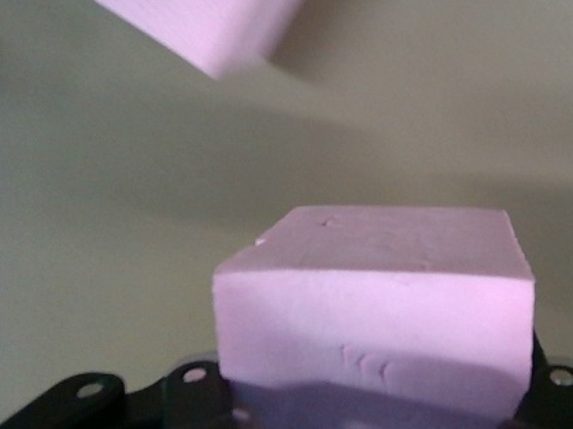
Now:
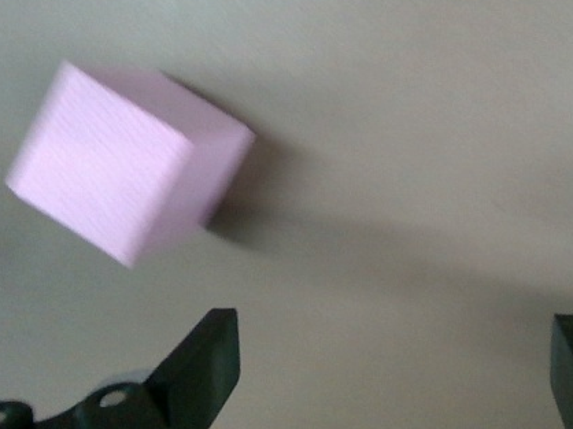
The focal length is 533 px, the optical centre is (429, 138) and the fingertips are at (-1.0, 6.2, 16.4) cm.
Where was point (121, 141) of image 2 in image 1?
out of view
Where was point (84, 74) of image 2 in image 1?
out of view
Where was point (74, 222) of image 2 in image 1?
[153, 28]
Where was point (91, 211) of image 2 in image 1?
[171, 17]
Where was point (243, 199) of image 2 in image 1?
[304, 34]
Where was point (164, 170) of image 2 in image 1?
out of view
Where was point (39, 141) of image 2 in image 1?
out of view
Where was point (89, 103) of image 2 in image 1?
out of view
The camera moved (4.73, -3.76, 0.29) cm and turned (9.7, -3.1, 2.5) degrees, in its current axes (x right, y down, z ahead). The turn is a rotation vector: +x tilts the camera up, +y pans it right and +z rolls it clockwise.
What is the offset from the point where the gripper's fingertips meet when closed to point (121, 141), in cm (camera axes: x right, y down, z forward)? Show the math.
Same point in image 1: out of view, so can't triangulate
Estimated depth ≈ 21.3 cm
Right of the camera = (x - centre x) * depth / focal length = (121 - 429) * 21.3 / 533 = -12.3 cm
Down from the camera = (y - centre y) * depth / focal length = (141 - 138) * 21.3 / 533 = 0.1 cm
Offset = (right, down, depth) - fingertips = (-12.3, 0.1, 21.3) - (-1.0, 6.2, 16.4) = (-11.3, -6.1, 4.9) cm
Between the fingers? no
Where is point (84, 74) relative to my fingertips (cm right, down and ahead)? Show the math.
Same point in image 1: out of view, so can't triangulate
Estimated depth ≈ 21.4 cm
Right of the camera ≈ -14.0 cm
Down from the camera ≈ -2.6 cm
Offset = (right, down, depth) - fingertips = (-14.0, -2.6, 21.4) - (-1.0, 6.2, 16.4) = (-13.0, -8.8, 5.0) cm
Between the fingers? no
